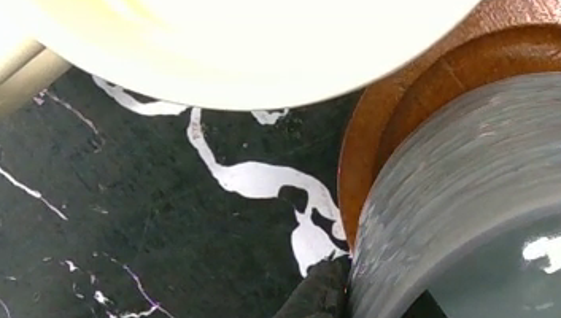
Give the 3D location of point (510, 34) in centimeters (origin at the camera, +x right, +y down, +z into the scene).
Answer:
(6.3, -3.4, 18.3)

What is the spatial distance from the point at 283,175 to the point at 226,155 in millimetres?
18

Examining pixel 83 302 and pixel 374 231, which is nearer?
pixel 374 231

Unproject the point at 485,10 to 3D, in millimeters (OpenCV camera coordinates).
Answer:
(55, -40, 181)

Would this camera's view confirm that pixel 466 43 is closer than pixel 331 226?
Yes

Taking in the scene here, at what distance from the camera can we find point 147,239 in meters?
0.219

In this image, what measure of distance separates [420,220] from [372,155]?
7.6cm

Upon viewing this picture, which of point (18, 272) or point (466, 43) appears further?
point (18, 272)

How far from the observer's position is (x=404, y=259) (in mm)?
112

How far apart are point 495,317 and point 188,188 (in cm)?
9.8

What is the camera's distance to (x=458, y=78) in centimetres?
18.7

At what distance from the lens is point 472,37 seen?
0.599 ft

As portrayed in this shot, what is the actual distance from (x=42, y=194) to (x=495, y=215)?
15.6 centimetres

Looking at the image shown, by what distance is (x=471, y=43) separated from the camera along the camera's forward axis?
18.5 centimetres

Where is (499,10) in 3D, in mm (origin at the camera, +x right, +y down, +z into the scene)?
(59, -40, 180)

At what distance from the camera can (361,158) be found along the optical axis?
195 mm

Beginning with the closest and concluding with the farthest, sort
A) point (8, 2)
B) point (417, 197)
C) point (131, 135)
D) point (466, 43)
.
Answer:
point (8, 2), point (417, 197), point (466, 43), point (131, 135)

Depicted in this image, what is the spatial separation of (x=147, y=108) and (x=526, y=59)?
0.109 metres

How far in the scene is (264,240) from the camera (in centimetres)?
21.6

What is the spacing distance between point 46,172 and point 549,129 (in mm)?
150

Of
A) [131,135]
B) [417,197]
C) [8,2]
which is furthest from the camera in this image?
[131,135]

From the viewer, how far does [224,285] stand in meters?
0.221

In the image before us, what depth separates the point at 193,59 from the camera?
0.107 metres
